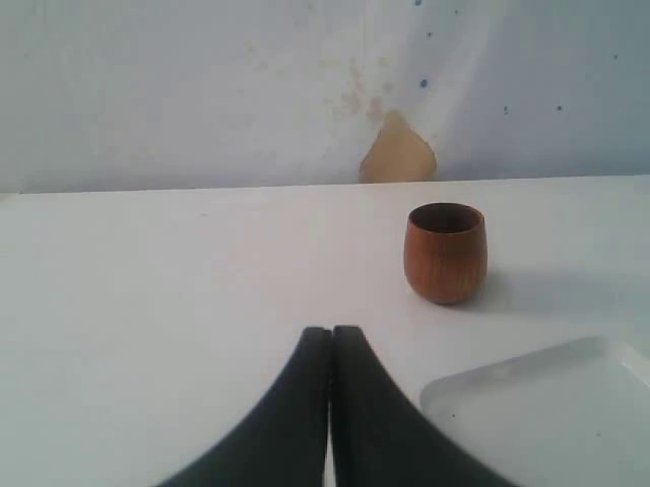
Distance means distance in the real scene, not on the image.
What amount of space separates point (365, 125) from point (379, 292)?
13.10 inches

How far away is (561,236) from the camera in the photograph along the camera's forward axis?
55.5 centimetres

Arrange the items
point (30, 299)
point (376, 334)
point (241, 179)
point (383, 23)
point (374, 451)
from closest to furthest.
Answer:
point (374, 451) < point (376, 334) < point (30, 299) < point (383, 23) < point (241, 179)

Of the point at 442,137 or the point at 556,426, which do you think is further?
the point at 442,137

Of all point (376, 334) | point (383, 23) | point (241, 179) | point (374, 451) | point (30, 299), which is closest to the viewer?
point (374, 451)

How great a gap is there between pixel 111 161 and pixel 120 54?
16.9 cm

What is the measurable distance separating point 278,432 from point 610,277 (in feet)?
1.60

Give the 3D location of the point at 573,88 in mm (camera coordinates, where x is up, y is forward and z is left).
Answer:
(181, 688, -340)

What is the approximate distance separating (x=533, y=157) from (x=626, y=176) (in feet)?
0.40

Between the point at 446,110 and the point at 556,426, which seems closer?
the point at 556,426

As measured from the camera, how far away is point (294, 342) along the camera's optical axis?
1.385 feet

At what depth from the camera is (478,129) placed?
72.4 cm

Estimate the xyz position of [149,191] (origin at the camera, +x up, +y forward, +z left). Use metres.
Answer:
(0.047, 0.787, 0.272)

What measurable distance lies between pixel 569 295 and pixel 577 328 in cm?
4.7

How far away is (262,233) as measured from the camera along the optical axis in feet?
2.04

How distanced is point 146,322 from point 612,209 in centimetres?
54.3

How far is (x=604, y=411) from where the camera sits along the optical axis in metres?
0.34

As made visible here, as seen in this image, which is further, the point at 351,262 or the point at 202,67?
the point at 202,67

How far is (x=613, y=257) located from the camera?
508 mm

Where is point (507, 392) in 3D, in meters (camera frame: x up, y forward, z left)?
(-0.121, 0.356, -0.130)

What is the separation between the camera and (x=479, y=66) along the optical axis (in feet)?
2.25

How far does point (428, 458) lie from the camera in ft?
0.22

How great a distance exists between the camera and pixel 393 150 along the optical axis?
29.49 inches
